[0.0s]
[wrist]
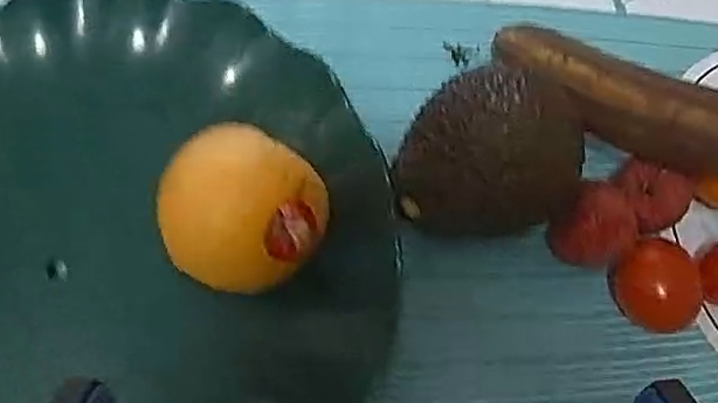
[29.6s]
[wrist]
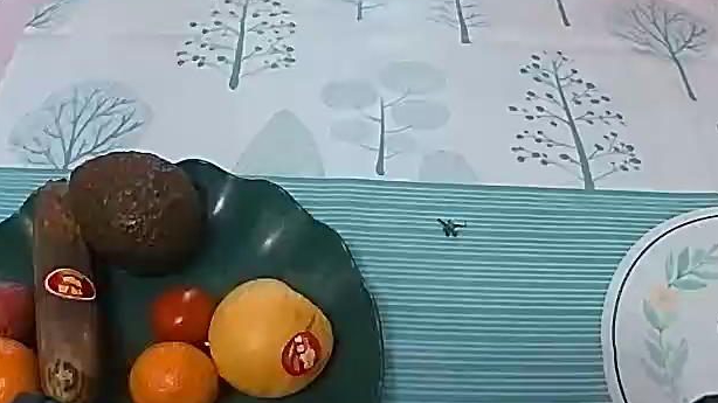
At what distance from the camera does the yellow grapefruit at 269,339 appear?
Around 11.9 inches.

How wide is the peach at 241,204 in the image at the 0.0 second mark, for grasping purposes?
2.1 inches, roughly.

